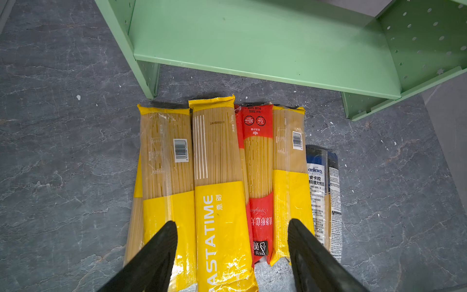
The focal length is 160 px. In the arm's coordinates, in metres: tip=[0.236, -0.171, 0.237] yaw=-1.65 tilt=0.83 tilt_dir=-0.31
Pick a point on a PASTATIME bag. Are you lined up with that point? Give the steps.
PASTATIME bag: pixel (222, 177)
Where the gripper would land if lowered straight down: (206, 213)
Gap right in the picture ≈ 0.024 m
Gap up in the picture ≈ 0.052 m
Picture right, in the arm's axes = (cos(yaw), sin(yaw)) = (cos(-1.65), sin(-1.65)) = (-0.079, -0.997)
Picture up, in the arm's axes = (-sin(yaw), cos(yaw)) = (0.997, -0.079)
Move = gap right × picture right + gap up × picture up = 0.024 × (-0.079, -0.997) + 0.052 × (0.997, -0.079) = (0.050, -0.028) m
Goal = tip + move = (0.236, -0.171) + (0.050, -0.028) = (0.286, -0.199) m
Distance to move = √(0.050² + (-0.028)²) = 0.057 m
Lined up (within 0.02 m)? 0.057 ≥ 0.02, so no
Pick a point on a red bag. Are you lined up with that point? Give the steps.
Red bag: pixel (259, 164)
Where the gripper would land if lowered straight down: (206, 213)
Gap right in the picture ≈ 0.098 m
Gap up in the picture ≈ 0.080 m
Picture right, in the arm's axes = (cos(yaw), sin(yaw)) = (cos(-1.65), sin(-1.65)) = (-0.079, -0.997)
Picture up, in the arm's axes = (-sin(yaw), cos(yaw)) = (0.997, -0.079)
Move = gap right × picture right + gap up × picture up = 0.098 × (-0.079, -0.997) + 0.080 × (0.997, -0.079) = (0.072, -0.104) m
Goal = tip + move = (0.236, -0.171) + (0.072, -0.104) = (0.308, -0.275) m
Distance to move = √(0.072² + (-0.104)²) = 0.126 m
Lined up (within 0.02 m)? 0.126 ≥ 0.02, so no
